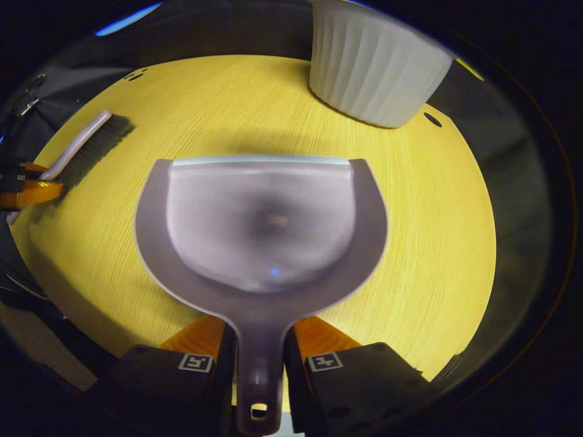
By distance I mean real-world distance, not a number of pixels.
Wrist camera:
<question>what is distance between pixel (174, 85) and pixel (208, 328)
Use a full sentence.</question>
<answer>The segment joining pixel (174, 85) and pixel (208, 328) has a length of 49.1 centimetres.</answer>
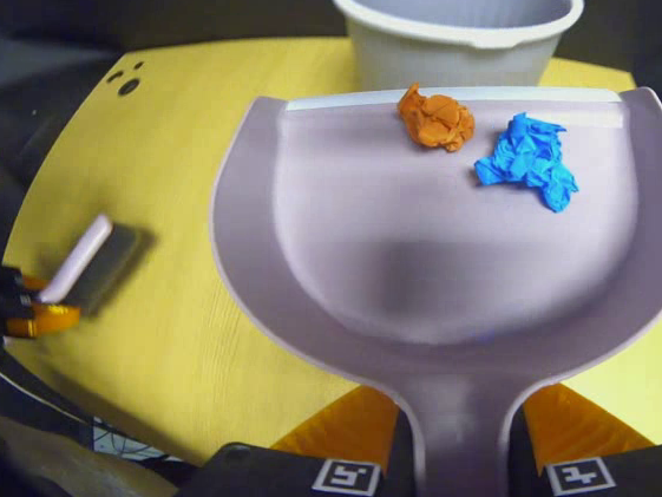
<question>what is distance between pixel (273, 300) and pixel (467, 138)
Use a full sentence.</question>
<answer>The segment joining pixel (273, 300) and pixel (467, 138) has a length of 12.7 centimetres.</answer>
